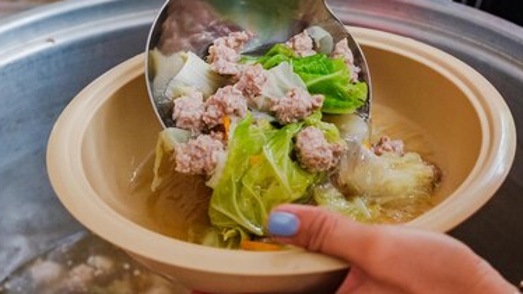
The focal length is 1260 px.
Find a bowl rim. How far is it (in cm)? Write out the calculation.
Location: (285, 258)
Endpoints: (59, 199), (512, 140)
Span in pixels = √((512 − 59)² + (199 − 140)²) = 457 px
True span ≈ 19.9 cm
Distance from the camera = focal length × true span / span in pixels = 1260 × 19.9 / 457 = 54.9 cm
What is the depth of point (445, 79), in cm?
61.7
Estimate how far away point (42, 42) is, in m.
0.68
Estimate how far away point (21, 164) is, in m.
0.72
